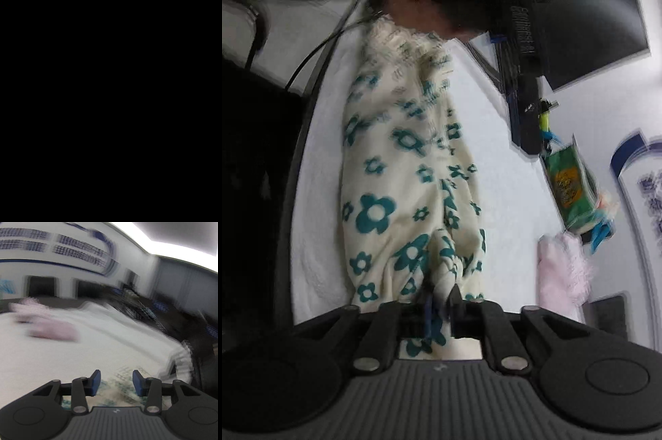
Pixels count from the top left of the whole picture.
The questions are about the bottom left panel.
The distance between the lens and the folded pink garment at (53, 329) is 38 cm.
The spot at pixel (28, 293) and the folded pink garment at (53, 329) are 136 cm apart.
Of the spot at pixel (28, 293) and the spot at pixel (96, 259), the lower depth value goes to the spot at pixel (28, 293).
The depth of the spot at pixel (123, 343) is 44 cm.
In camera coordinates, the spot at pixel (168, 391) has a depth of 8 cm.
